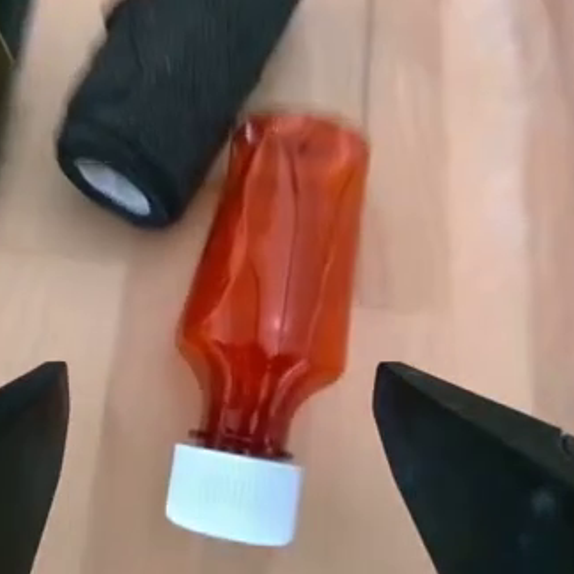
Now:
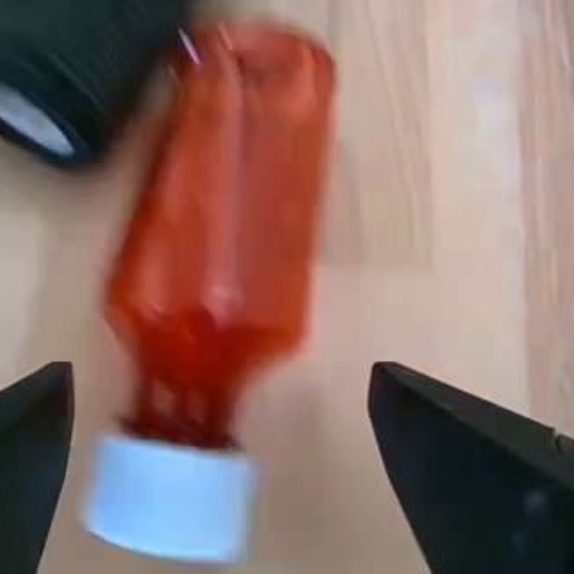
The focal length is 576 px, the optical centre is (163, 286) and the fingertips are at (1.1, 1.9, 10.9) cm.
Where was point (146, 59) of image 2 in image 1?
[215, 141]
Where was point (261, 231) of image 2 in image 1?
[305, 280]
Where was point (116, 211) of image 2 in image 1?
[186, 262]
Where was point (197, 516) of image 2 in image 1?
[254, 509]
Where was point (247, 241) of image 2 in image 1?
[294, 288]
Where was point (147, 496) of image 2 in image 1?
[214, 492]
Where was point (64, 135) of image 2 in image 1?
[147, 201]
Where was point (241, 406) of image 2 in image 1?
[289, 422]
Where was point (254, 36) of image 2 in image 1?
[300, 122]
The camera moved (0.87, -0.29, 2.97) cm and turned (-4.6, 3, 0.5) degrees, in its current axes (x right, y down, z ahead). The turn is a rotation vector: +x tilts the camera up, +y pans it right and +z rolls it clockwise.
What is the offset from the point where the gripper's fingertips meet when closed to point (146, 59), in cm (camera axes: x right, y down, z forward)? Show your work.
In image 1: (215, 141)
Lens distortion: small
Without the rotation = (215, 141) rotated by (4.6, -3, -0.5) degrees = (184, 91)
Parallax in x = 184 - 146 = 38 px
Pixels from centre = 184 - 163 = 21 px
Depth = (focal length · move right - pixels from centre · move ahead) / parallax = (576 · 0.87 - 21 · 2.97) / 38 = (501.12 - 62.37) / 38 = 438.75 / 38 = 11.5 cm
Right of the camera = (x - centre x) · depth / focal length = (146 - 163) · 11.5 / 576 = -0.3 cm
Down from the camera = (y - centre y) · depth / focal length = (59 - 286) · 11.5 / 576 = -4.5 cm
From the fingertips = (right, down, depth) - fingertips = (-0.3, -4.5, 11.5) - (1.1, 1.9, 10.9) = (-1.4, -6.4, 0.6) cm
Between the fingers? no
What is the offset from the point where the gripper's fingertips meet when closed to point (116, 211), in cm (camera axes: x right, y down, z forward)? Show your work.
In image 1: (186, 262)
Lens distortion: small
Without the rotation = (186, 262) rotated by (4.6, -3, -0.5) degrees = (155, 215)
Parallax in x = 155 - 116 = 39 px
Pixels from centre = 155 - 163 = -8 px
Depth = (focal length · move right - pixels from centre · move ahead) / parallax = (576 · 0.87 - (-8) · 2.97) / 39 = (501.12 - (-23.76)) / 39 = 524.88 / 39 = 13.5 cm
Right of the camera = (x - centre x) · depth / focal length = (116 - 163) · 13.5 / 576 = -1.1 cm
Down from the camera = (y - centre y) · depth / focal length = (211 - 286) · 13.5 / 576 = -1.8 cm
From the fingertips = (right, down, depth) - fingertips = (-1.1, -1.8, 13.5) - (1.1, 1.9, 10.9) = (-2.2, -3.7, 2.6) cm
Between the fingers? no
